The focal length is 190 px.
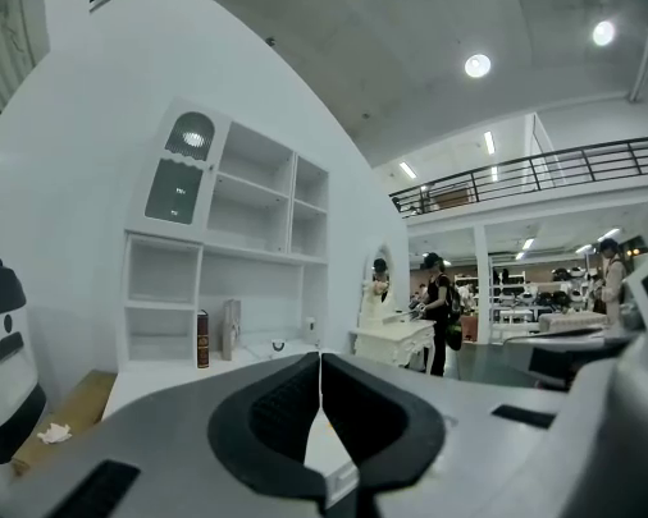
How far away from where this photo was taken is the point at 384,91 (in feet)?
12.323

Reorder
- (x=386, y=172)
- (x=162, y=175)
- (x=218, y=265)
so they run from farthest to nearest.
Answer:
(x=386, y=172) > (x=218, y=265) > (x=162, y=175)

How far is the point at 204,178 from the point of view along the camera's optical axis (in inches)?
27.50

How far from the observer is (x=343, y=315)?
1.617 m

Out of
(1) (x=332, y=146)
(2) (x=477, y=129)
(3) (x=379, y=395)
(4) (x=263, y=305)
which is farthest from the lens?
(2) (x=477, y=129)

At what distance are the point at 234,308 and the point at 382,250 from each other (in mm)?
1668

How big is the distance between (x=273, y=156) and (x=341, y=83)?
4.353 m

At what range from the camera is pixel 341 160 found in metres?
1.782

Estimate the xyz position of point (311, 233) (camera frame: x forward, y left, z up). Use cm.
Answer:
(129.6, 8.2, 17.3)

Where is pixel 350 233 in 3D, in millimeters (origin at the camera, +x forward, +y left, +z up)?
(1759, -241, 236)

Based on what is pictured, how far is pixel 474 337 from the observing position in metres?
3.392

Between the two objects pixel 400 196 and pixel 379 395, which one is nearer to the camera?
pixel 379 395

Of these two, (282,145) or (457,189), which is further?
(457,189)

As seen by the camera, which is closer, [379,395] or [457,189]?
[379,395]

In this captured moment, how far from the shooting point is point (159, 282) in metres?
0.733

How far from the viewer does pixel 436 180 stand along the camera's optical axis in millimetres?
4449

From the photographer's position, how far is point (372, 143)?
525.2 cm

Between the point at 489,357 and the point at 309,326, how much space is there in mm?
3443

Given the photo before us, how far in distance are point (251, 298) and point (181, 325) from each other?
40.9 centimetres

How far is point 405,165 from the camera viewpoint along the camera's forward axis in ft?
19.260

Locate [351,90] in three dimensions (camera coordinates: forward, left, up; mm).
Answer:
(3770, -686, 4075)

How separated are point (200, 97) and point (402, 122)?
219.33 inches

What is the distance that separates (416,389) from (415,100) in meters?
6.044
